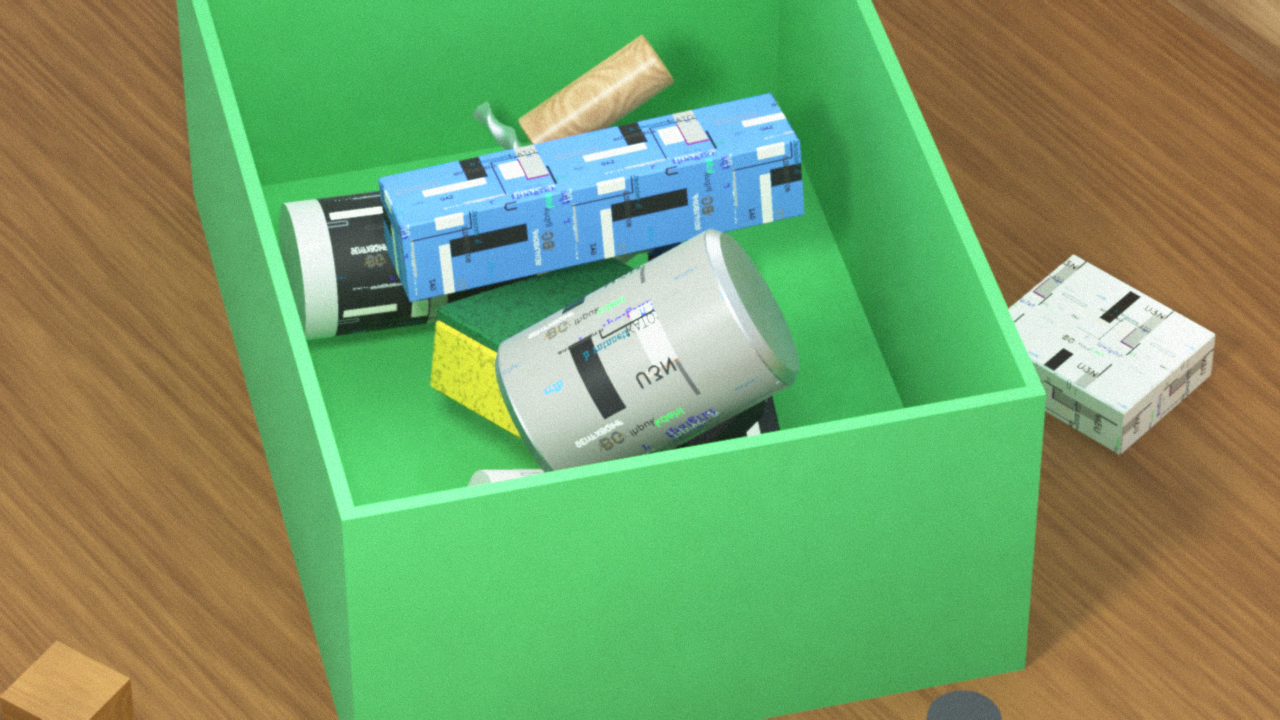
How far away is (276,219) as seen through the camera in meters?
2.365

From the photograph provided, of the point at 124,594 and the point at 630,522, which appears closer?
the point at 630,522

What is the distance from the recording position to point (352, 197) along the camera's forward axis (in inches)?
88.83

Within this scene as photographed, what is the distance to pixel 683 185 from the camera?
219.2 cm

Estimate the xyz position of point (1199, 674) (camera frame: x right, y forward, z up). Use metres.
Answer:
(0.247, 2.153, -0.139)

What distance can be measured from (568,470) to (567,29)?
41.1 centimetres

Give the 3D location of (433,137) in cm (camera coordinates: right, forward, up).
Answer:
(-10.1, 238.8, 10.9)

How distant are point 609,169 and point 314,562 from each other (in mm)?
226

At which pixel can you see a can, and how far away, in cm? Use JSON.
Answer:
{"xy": [648, 358], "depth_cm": 201.5}

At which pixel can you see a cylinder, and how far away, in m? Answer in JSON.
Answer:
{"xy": [600, 95], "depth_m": 2.246}

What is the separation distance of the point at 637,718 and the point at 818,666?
82mm

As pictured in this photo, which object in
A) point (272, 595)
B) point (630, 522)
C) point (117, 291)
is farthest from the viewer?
point (117, 291)

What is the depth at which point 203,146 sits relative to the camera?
2291 millimetres

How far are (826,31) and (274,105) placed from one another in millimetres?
271

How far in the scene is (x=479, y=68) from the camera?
7.759 feet

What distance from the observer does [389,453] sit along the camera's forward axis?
224.9 centimetres

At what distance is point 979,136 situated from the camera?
7.914 feet

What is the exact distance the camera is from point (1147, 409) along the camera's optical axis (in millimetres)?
2251
